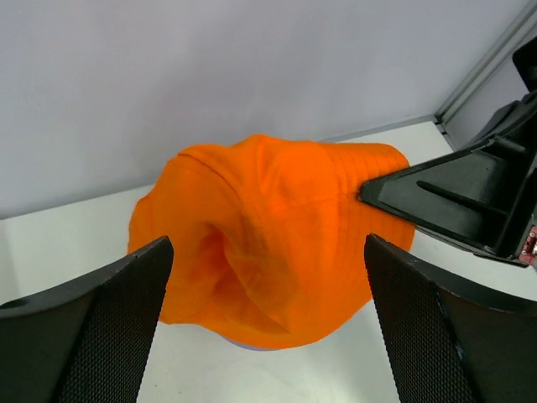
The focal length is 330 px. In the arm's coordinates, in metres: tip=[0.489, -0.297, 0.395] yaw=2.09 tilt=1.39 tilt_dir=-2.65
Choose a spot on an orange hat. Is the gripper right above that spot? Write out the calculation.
Orange hat: at (286, 205)
Spot straight below the gripper: (233, 337)
Offset right in the picture ≈ 0.013 m
Offset up in the picture ≈ 0.024 m
Picture right, in the arm's axes = (cos(yaw), sin(yaw)) = (cos(2.09), sin(2.09)) = (-0.496, 0.868)
Picture up, in the arm's axes = (-sin(yaw), cos(yaw)) = (-0.868, -0.496)
Move = offset right × picture right + offset up × picture up = 0.013 × (-0.496, 0.868) + 0.024 × (-0.868, -0.496) = (-0.027, -0.001) m
Target = tip + move = (0.489, -0.297) + (-0.027, -0.001) = (0.462, -0.298) m
Length of the move = √((-0.027)² + (-0.001)²) = 0.027 m
Lined up (within 0.02 m)? 0.027 ≥ 0.02, so no
